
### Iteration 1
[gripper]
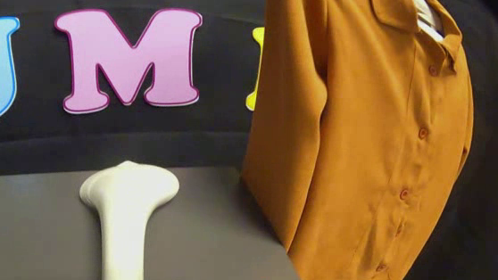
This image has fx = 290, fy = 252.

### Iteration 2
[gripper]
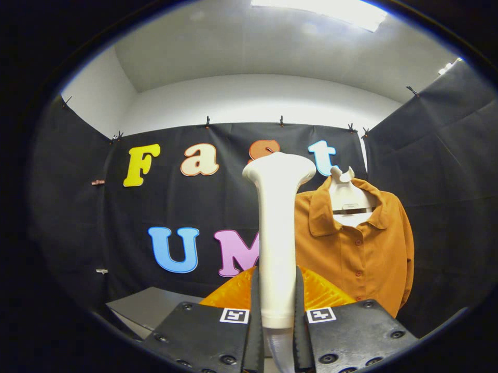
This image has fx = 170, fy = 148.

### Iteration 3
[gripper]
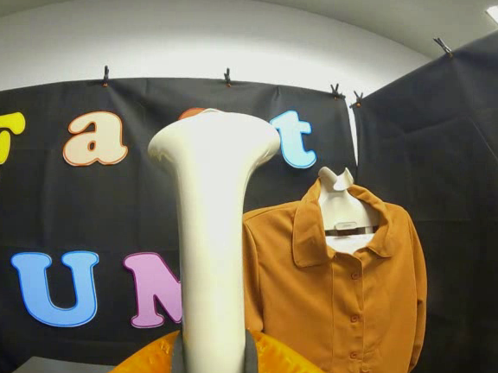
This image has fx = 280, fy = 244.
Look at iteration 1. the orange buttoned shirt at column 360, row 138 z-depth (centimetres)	29.5
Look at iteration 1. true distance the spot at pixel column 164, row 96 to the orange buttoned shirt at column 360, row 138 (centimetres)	55.9
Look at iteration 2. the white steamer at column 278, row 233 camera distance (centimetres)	12.6
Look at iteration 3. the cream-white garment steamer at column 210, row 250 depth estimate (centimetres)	12.9
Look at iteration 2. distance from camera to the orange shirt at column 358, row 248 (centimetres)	30.3
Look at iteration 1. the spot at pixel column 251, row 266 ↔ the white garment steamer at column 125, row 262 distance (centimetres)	12.5
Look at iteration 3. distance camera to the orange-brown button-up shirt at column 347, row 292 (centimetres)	45.1
